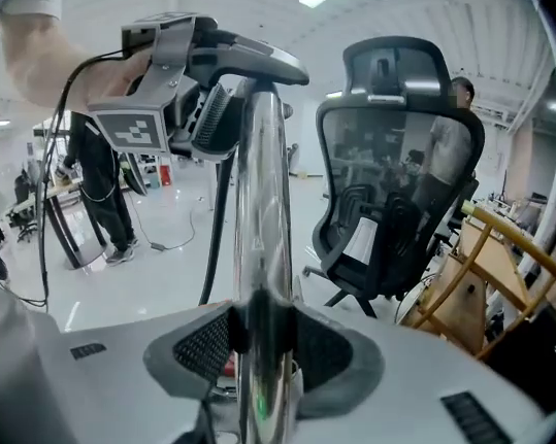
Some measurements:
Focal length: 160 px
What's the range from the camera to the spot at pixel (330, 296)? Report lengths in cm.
The spot at pixel (330, 296) sits about 95.9 cm away.
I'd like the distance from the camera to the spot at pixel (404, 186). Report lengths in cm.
I'd estimate 39.4 cm.
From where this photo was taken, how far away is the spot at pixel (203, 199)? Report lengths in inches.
Estimated at 94.3 in.
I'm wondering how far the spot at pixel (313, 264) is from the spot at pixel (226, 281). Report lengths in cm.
The distance is about 68.6 cm.
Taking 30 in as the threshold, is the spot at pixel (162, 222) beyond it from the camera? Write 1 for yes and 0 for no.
1
